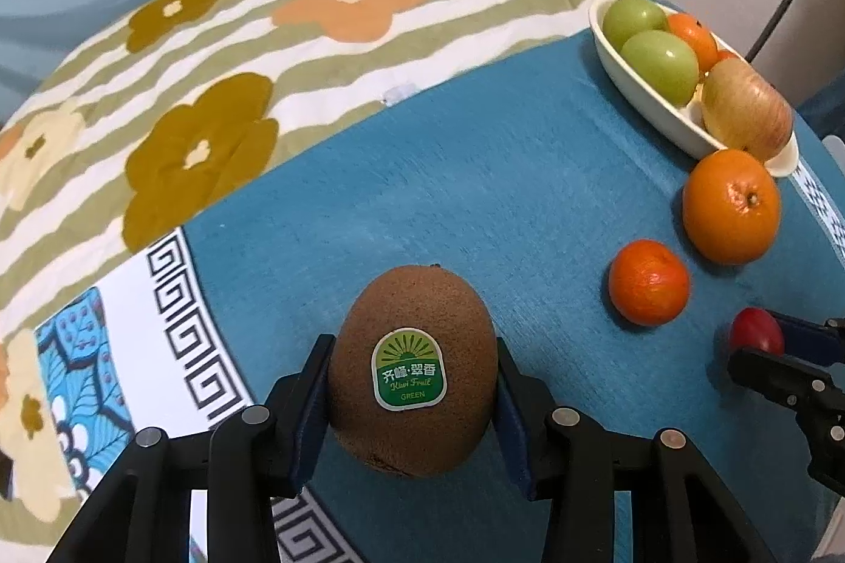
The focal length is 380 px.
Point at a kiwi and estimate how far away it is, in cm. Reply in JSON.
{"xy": [415, 359], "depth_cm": 8.7}
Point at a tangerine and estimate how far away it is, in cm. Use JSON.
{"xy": [649, 285], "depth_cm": 12.3}
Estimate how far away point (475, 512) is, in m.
0.114
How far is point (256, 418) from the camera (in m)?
0.074
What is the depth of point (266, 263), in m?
0.160
